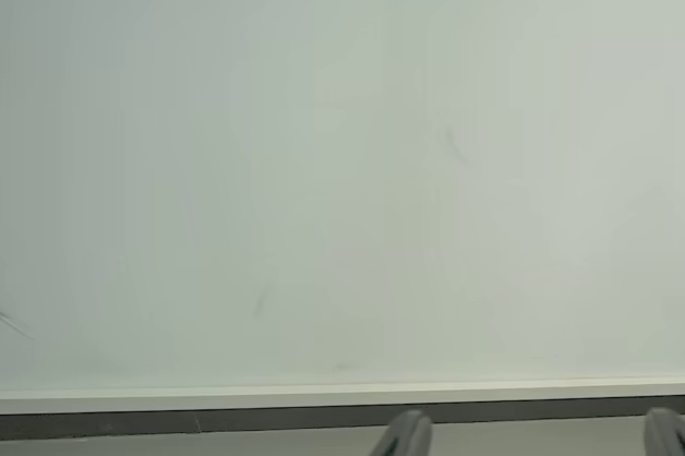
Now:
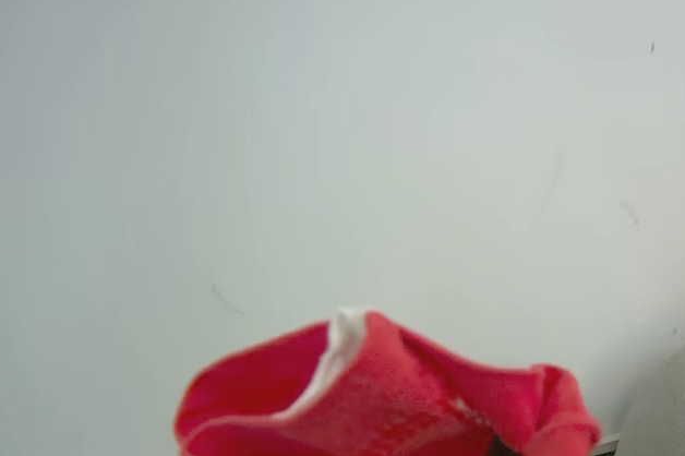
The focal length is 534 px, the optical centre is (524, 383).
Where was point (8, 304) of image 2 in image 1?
[287, 121]
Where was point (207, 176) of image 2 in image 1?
[468, 21]
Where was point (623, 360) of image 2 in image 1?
out of view
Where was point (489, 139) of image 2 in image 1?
out of view
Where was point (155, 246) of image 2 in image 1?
[411, 84]
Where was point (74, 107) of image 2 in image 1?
out of view
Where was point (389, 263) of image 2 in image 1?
[602, 136]
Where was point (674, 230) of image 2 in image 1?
out of view
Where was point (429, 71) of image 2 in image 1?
out of view
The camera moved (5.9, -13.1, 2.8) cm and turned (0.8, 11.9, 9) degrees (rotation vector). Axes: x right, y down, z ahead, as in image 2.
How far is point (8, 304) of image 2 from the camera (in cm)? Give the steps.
Same point in image 1: (287, 121)
Lens distortion: too large to triangulate
Depth ≈ 40.9 cm
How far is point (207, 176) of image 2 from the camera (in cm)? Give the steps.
Same point in image 1: (468, 21)
Lens distortion: small
Corrected for the turn = (468, 21) rotated by (-0.8, -11.9, -9) degrees = (294, 35)
Shift in y = 35 - 176 = -141 px
Pixels from centre = 35 - 383 = -348 px
Depth = (focal length * move down - pixels from centre * move ahead) / shift = (534 * (-13.1) - (-348) * 2.8) / (-141) = (-6995.4 - (-974.4)) / (-141) = -6021 / (-141) = 42.7 cm
